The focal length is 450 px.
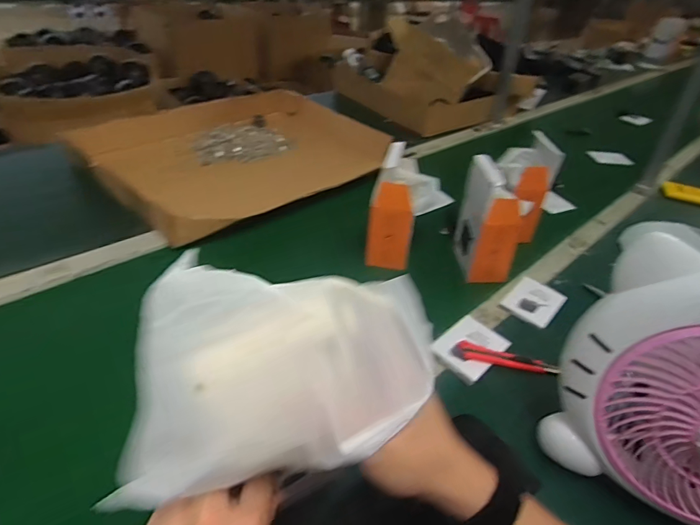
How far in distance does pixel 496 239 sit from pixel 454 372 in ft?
0.718

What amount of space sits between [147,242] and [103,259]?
0.062 meters

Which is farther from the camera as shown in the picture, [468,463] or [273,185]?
[273,185]

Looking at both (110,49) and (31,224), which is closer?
(31,224)

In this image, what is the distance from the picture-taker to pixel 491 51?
1.213 meters

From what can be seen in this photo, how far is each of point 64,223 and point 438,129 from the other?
877 millimetres

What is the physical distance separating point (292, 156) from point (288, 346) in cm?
89.9

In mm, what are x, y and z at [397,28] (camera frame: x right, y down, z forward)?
(123, -596, 1133)

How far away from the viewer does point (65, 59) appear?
190.5 centimetres

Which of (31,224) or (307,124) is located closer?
(31,224)

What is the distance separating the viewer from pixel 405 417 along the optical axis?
24.4 centimetres

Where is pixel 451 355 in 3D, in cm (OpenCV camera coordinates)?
(13.0, 11.9, 55.8)

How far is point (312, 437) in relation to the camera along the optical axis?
0.792ft

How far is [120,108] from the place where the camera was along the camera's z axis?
1698mm

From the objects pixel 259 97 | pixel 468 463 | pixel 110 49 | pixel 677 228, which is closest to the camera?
pixel 468 463

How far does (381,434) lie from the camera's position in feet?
0.794

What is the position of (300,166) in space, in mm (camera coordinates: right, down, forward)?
(-116, -230, 1080)

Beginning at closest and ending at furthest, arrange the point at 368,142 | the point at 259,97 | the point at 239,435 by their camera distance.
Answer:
the point at 239,435
the point at 368,142
the point at 259,97

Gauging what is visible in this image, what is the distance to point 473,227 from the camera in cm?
67.3

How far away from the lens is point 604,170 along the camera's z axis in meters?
1.296

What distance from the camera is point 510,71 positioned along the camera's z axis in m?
1.238

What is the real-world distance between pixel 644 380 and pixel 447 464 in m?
0.215

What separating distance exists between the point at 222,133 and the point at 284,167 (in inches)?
6.13
